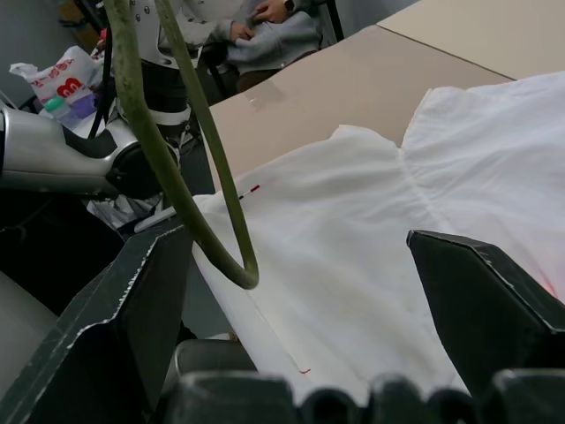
Query: Is the camera closer to the spot at (290, 90) than to the spot at (468, 133)?
(a) No (b) Yes
Result: a
Query: How far away from the viewer does the spot at (255, 207) sit?
(a) 15.6 in (b) 7.4 in
Result: a
Query: What's the range from the camera to the spot at (299, 363)?
(a) 10.2 in (b) 17.9 in
Result: a
Query: please estimate depth for the spot at (102, 170)
(a) 7.3 in (b) 12.3 in
Result: b
Query: which of the spot at (128, 264) and the spot at (299, 179) does the camera see from farther away
(a) the spot at (128, 264) (b) the spot at (299, 179)
Result: b
Query: Estimate the true distance between the spot at (299, 179) and the spot at (128, 264).
(a) 20.6 in (b) 13.3 in (c) 8.6 in
Result: b
